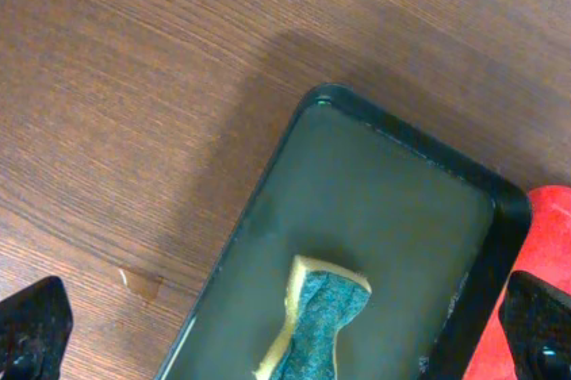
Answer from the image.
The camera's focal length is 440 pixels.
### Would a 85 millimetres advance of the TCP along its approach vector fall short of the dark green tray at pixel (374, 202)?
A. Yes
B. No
A

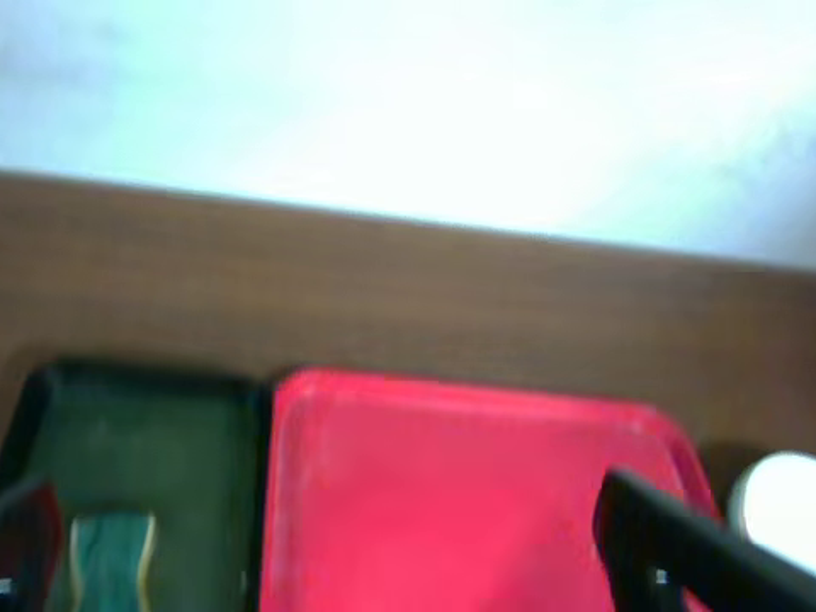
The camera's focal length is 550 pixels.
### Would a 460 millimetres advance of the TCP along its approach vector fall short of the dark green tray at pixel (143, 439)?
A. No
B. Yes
A

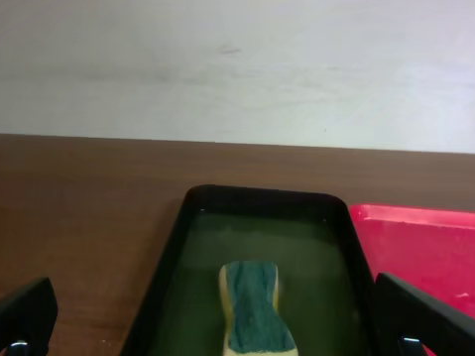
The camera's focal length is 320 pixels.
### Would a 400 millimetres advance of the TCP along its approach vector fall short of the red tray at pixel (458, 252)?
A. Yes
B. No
B

